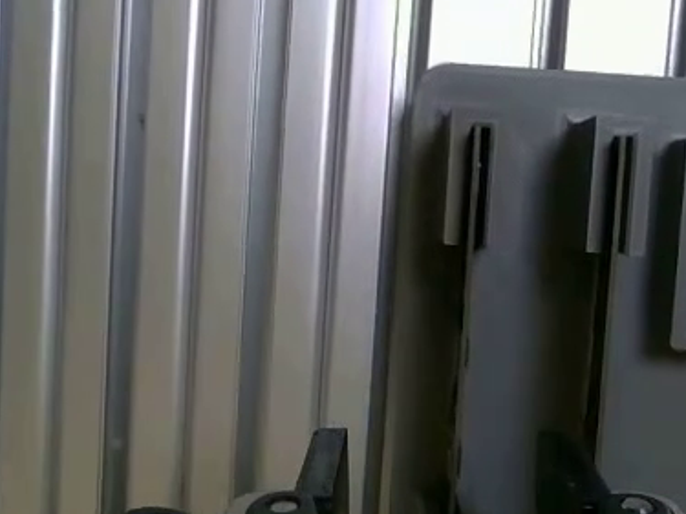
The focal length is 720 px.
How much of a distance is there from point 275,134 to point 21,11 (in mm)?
82

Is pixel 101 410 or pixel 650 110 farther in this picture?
pixel 101 410

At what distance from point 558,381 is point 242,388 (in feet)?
0.31

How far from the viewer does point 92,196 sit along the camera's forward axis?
21.7 cm

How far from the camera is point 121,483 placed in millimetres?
223

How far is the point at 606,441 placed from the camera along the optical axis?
0.20 meters

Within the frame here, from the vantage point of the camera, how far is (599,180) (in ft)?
0.58

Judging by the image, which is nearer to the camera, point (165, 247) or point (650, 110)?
point (650, 110)

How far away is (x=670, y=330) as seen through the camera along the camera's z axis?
0.630 ft

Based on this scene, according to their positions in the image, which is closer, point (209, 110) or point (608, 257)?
point (608, 257)

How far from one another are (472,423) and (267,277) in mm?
74

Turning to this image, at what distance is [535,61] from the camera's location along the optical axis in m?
0.20

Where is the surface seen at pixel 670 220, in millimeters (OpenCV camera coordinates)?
(90, -10, 193)

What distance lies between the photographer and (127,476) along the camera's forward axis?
0.22 metres

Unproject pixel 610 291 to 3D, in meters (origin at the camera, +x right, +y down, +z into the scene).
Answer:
(0.067, 0.009, 0.177)

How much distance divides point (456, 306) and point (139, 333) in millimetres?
94

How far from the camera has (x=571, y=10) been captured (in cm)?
20.3

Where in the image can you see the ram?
(460,339)
